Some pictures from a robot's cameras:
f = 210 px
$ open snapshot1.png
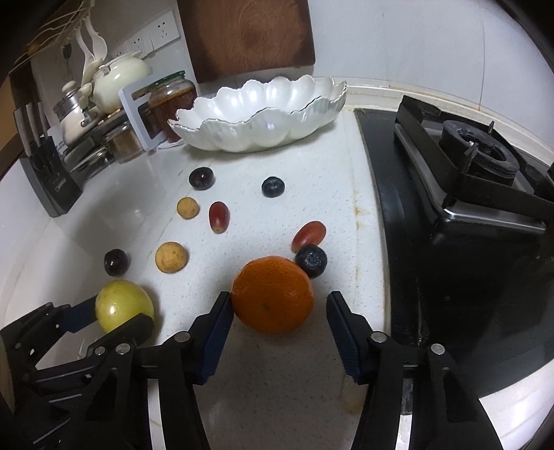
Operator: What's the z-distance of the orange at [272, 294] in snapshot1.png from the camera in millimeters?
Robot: 101 millimetres
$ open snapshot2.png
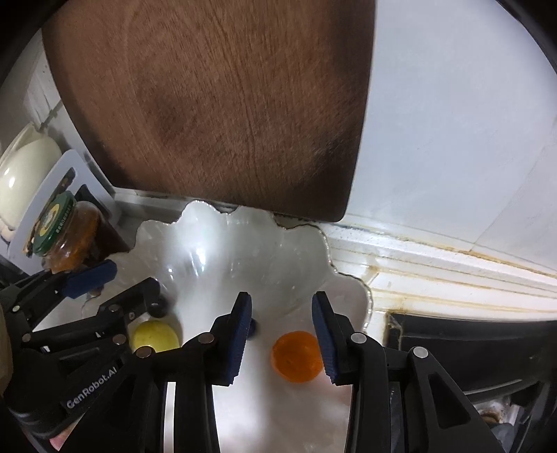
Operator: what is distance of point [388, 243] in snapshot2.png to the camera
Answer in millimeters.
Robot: 190 millimetres
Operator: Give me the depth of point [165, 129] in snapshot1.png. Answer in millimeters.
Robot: 343 millimetres
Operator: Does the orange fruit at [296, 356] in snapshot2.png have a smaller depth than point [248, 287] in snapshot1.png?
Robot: no
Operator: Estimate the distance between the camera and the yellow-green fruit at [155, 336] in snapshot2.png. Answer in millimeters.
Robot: 155 millimetres
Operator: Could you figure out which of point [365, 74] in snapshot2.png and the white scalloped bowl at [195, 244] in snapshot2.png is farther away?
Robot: the white scalloped bowl at [195, 244] in snapshot2.png
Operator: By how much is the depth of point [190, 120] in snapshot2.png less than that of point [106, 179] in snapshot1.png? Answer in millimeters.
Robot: 263 millimetres
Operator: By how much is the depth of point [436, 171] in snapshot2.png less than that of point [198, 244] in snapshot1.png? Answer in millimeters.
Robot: 63 millimetres
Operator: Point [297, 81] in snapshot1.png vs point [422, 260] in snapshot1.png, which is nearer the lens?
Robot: point [422, 260] in snapshot1.png
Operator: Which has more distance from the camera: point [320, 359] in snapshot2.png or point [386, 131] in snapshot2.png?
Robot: point [320, 359] in snapshot2.png
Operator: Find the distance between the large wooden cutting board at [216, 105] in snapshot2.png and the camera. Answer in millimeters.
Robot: 93 millimetres
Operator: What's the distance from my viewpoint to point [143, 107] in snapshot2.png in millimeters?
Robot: 99 millimetres
